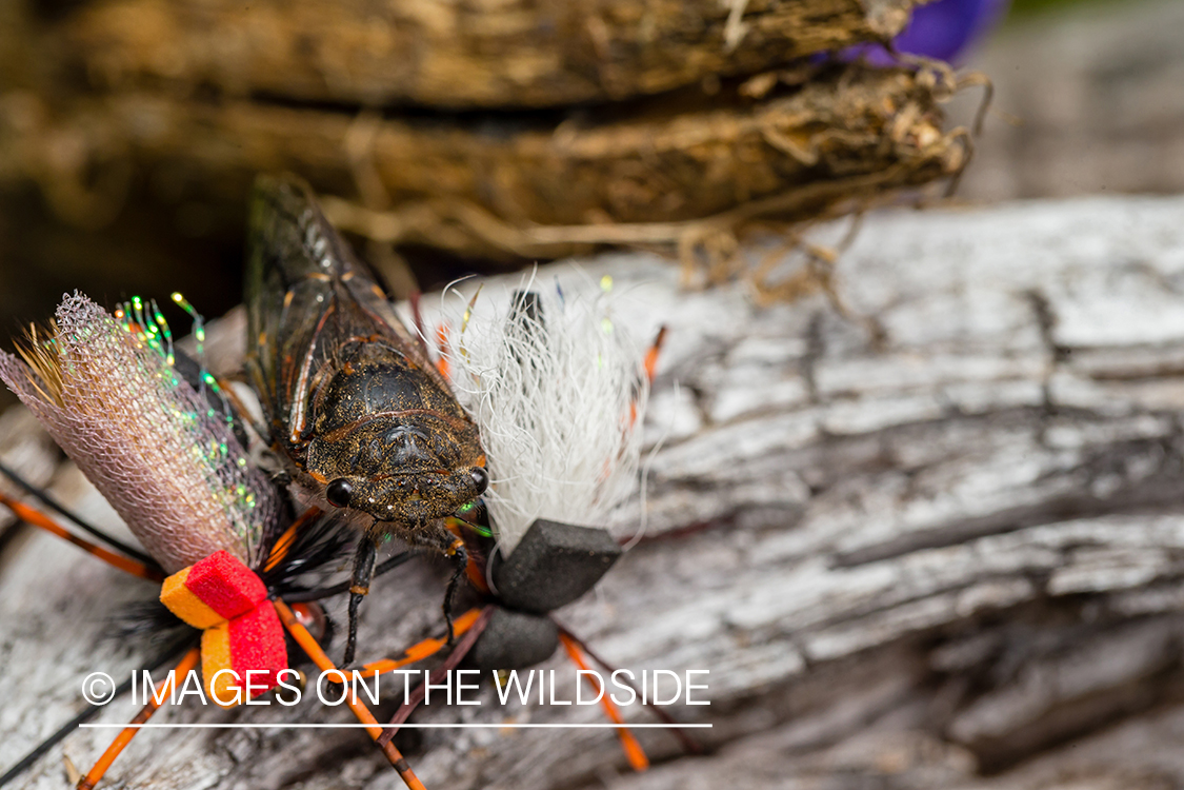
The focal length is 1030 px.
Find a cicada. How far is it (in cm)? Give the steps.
Position in the image: (352, 390)
Endpoints: (259, 180), (452, 628)
Apparent size = sqrt((452 - 259)^2 + (628 - 180)^2) = 488 px
Physical size: about 2.8 cm
Depth = focal length * physical size / apparent size = 1030 * 2.8 / 488 = 5.9 cm
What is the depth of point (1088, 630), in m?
0.078
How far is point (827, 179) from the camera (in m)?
0.077
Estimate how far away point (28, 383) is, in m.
0.055
